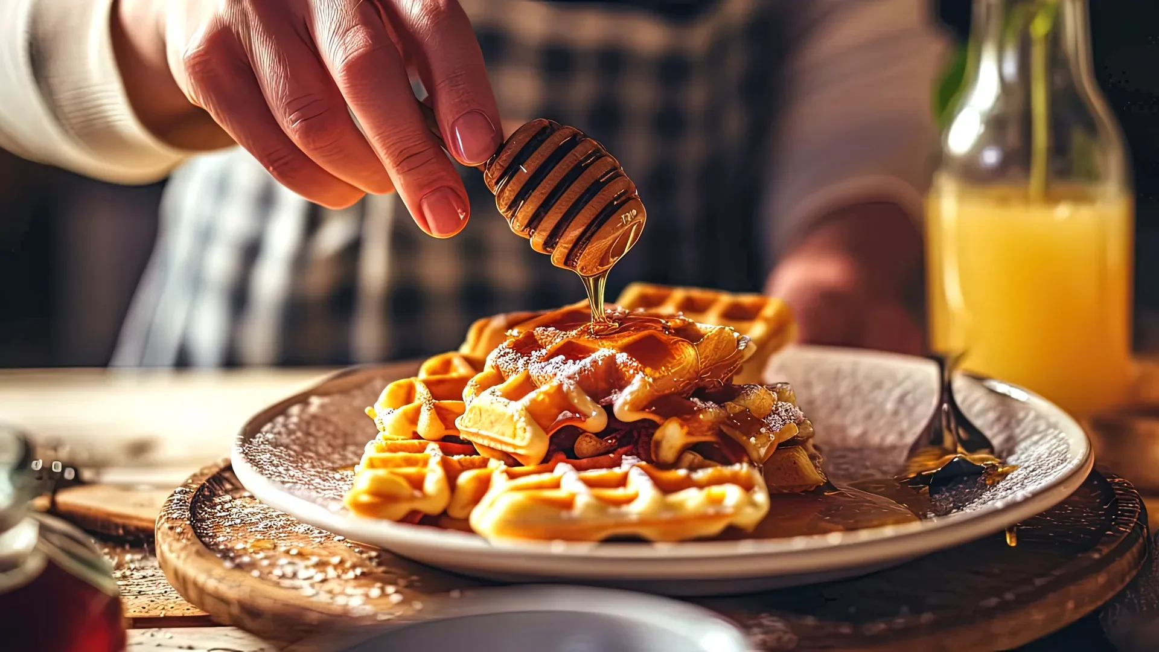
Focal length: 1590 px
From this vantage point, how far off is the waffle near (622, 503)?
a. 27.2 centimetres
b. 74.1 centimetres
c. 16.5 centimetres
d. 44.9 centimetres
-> d
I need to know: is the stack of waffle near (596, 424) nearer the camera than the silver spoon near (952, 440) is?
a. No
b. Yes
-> b
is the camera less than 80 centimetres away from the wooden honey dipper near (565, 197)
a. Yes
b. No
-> a
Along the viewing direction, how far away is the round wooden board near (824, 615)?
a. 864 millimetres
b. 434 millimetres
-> b
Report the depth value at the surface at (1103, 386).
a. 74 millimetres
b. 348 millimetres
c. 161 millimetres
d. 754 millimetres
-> d
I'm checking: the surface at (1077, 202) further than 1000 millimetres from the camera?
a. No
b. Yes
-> a
